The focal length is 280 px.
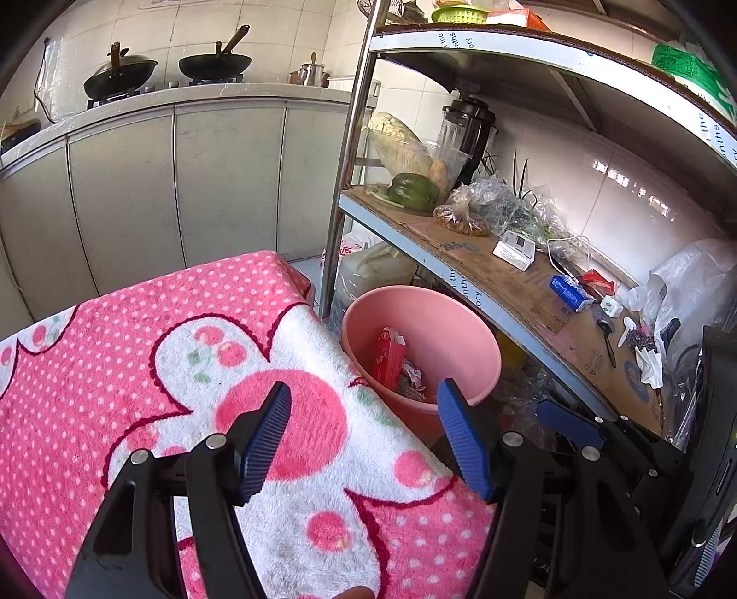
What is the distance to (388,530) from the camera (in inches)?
6.23

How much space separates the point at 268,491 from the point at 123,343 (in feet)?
0.733

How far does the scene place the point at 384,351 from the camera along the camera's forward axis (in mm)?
473

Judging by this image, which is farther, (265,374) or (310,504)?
(265,374)

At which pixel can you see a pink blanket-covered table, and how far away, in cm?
[137,368], 21.1 cm

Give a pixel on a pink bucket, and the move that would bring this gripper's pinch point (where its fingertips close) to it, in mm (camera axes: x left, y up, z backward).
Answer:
(479, 349), offset (-176, -22, -286)

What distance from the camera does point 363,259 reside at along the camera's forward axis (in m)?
0.662

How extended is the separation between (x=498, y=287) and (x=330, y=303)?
0.548m

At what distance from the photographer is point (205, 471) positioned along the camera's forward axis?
0.060 m

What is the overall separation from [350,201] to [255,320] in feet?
1.348

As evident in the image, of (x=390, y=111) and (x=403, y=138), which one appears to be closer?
(x=403, y=138)

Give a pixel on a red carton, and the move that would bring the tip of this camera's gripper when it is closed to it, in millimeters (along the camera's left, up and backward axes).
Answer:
(389, 360), offset (-40, -43, -340)

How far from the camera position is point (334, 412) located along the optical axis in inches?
9.03

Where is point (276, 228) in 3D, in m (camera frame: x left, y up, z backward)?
(0.370, 0.351, -1.097)

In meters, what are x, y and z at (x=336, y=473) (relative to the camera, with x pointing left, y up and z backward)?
(0.022, -0.121, -0.189)

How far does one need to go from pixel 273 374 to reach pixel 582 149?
79.6 cm

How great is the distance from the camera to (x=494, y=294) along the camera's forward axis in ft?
1.259

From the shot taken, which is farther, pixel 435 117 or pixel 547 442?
pixel 435 117

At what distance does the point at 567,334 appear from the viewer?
0.331m

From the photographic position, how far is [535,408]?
0.466m
